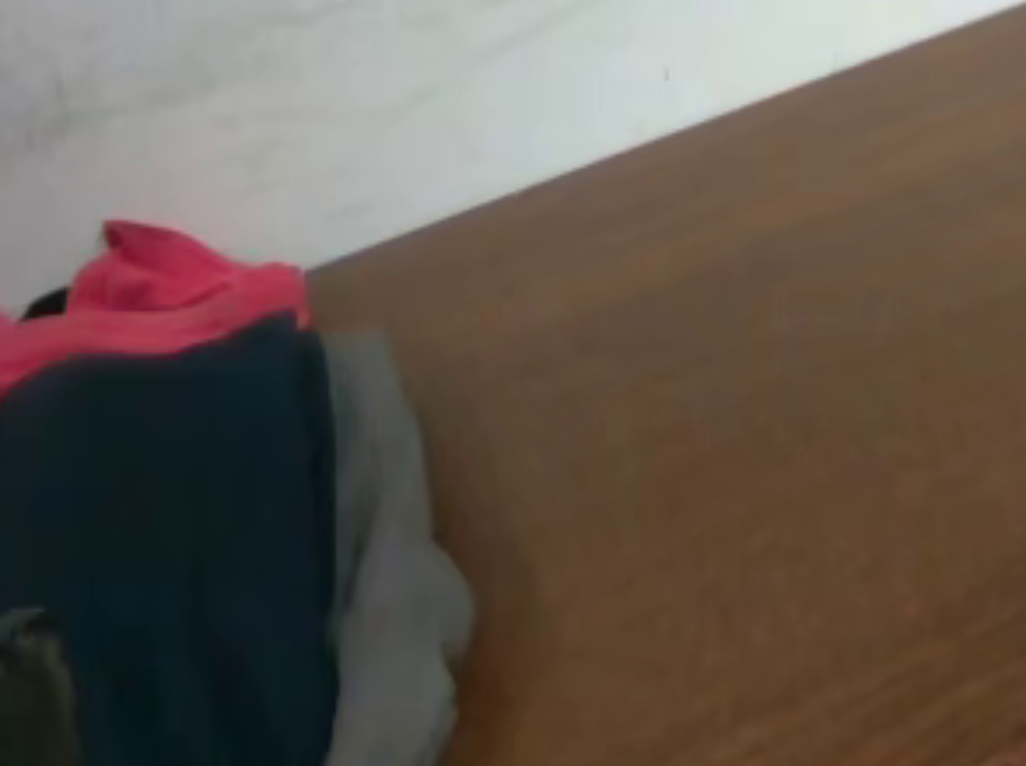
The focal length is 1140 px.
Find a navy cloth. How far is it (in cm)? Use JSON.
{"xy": [124, 508], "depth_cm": 37.0}
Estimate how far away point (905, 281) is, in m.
0.45
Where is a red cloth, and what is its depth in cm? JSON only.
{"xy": [162, 295], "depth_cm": 56.6}
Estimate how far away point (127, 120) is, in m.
0.58
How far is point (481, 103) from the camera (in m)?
0.61
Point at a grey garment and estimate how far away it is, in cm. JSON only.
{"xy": [404, 596], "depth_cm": 33.2}
